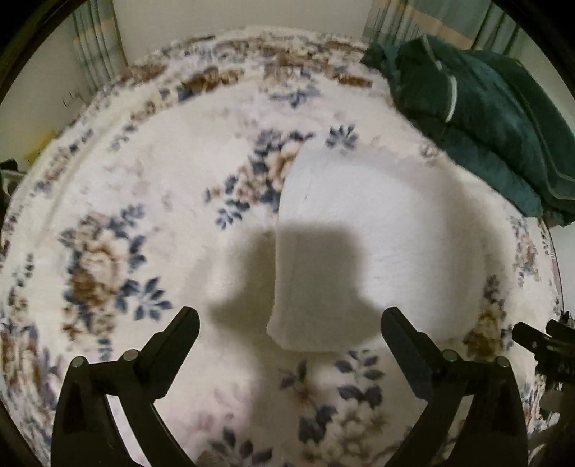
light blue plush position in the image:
no light blue plush in this image
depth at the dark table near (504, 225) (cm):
not visible
